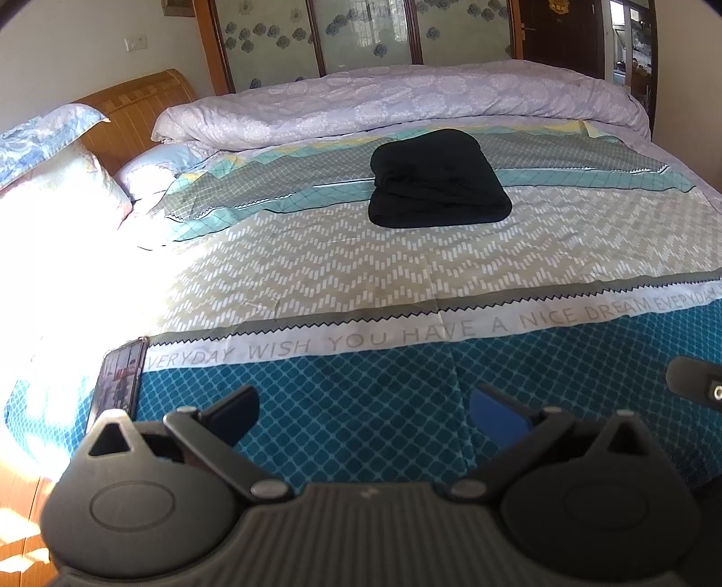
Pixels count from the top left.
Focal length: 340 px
ok so pixel (256, 304) and pixel (317, 165), which one is further away from the camera in this shot
Reply in plain English. Answer: It would be pixel (317, 165).
From where this photo was taken, how far away is the black pants seen at (438, 181) (millimeters)? Reply in plain English. Answer: Approximately 411 mm.
Is pixel (623, 169) nearer the camera than pixel (458, 258), or is it the reverse? Reply in plain English. Answer: Closer: pixel (458, 258)
Estimate the camera's range to pixel (512, 61). (Unit: millimeters) Reply in plain English. Answer: 1149 mm or so.
